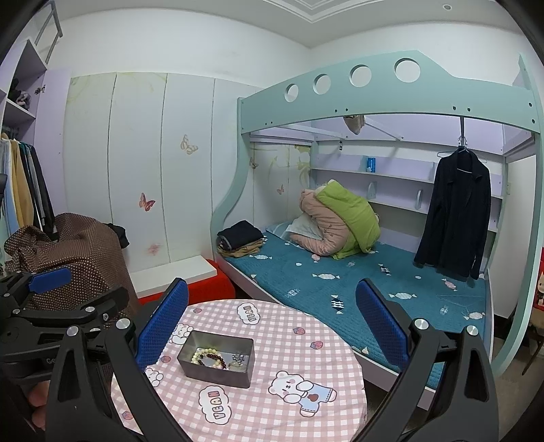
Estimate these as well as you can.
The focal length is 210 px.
* **the spot at (438, 132) depth from viewpoint (inches):** 45
* **the tin near (217, 362) depth (inches):** 15
* **the table near (289, 384) range from camera (inches):** 13
